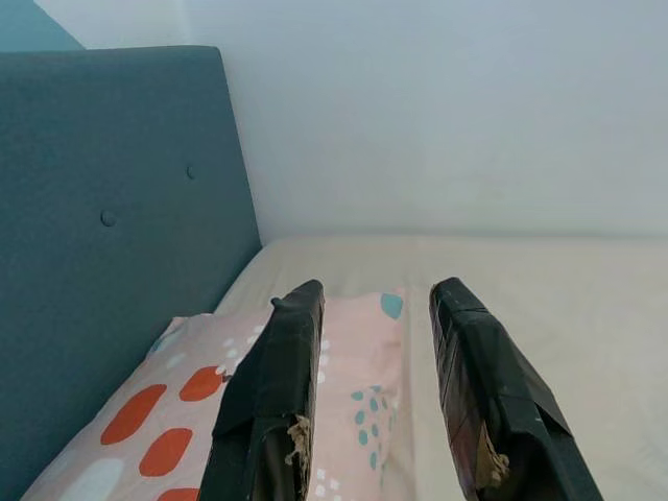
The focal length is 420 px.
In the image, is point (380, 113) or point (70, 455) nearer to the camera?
point (70, 455)

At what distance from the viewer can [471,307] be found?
0.282 feet

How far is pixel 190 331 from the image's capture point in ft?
1.743

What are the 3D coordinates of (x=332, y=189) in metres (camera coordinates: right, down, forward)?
(-0.006, -0.125, 0.925)

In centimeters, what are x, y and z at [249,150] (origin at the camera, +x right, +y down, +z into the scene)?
(-18.7, -20.9, 92.2)

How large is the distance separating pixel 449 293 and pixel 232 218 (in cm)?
81.8

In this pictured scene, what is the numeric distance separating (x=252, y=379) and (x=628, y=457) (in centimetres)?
56.2

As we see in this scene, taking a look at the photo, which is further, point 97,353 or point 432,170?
point 432,170

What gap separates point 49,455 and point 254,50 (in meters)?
0.744

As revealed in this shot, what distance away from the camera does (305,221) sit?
0.971m

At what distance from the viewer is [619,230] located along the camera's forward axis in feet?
2.778

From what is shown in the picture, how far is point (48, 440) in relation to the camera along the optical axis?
0.449 m

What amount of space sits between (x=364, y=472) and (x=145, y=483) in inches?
7.52

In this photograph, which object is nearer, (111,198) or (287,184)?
(111,198)

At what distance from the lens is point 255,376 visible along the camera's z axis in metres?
0.069

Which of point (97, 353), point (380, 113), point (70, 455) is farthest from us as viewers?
point (380, 113)

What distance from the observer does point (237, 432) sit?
0.062 m

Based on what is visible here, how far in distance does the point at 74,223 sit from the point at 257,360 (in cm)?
51.1

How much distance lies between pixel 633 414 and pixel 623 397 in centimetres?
2.6

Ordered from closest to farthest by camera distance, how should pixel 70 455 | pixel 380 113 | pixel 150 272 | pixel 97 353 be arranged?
pixel 70 455 → pixel 97 353 → pixel 150 272 → pixel 380 113

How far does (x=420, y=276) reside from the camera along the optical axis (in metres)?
0.798

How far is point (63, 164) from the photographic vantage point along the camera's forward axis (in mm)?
476

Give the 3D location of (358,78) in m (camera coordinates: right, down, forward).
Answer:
(0.046, -0.330, 0.828)
